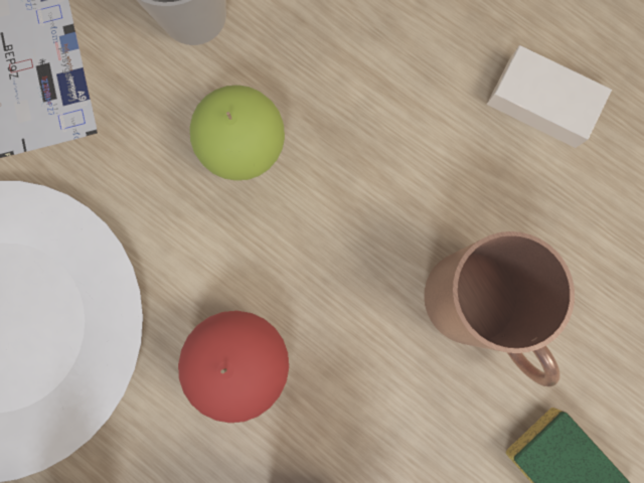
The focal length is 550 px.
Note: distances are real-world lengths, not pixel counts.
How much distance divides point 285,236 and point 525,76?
0.247m

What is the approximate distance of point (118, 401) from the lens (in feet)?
1.459

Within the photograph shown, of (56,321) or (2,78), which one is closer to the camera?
(56,321)

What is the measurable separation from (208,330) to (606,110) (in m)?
0.394

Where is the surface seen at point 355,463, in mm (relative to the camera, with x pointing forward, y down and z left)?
(452, 182, -28)

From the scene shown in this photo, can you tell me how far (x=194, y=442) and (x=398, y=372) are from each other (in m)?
0.179

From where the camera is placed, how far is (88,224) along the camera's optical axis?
1.530 feet

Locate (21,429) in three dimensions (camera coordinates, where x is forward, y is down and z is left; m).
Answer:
(0.448, 0.153, 0.245)

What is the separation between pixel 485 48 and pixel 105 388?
17.43 inches

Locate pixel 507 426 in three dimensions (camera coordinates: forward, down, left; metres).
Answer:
(0.455, 0.153, -0.154)

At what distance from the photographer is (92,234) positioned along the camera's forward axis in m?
0.466

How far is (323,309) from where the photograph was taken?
469 mm

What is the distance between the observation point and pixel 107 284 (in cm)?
46.2

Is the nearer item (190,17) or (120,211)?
(190,17)

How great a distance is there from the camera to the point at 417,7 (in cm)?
50.7

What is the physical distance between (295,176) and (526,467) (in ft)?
0.987

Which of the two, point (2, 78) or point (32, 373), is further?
point (2, 78)

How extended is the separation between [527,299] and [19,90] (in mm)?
478

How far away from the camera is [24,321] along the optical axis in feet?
1.526

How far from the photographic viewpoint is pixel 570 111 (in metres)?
0.466

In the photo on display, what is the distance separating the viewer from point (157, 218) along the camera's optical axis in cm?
48.1
